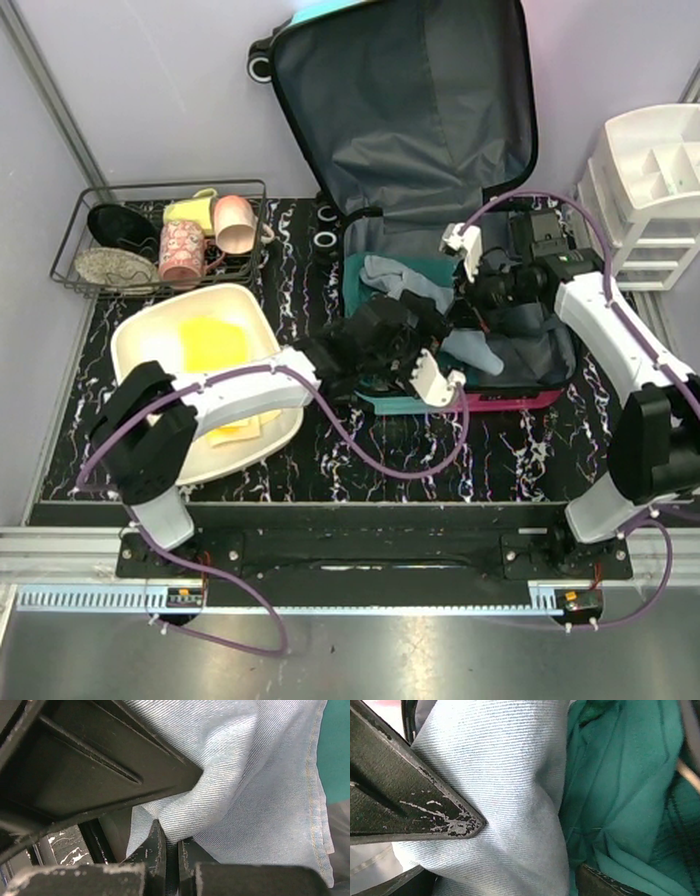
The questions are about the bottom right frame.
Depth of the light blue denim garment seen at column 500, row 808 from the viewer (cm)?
about 11 cm

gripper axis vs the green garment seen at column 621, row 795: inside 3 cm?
nope

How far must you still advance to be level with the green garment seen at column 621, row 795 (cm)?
about 4 cm

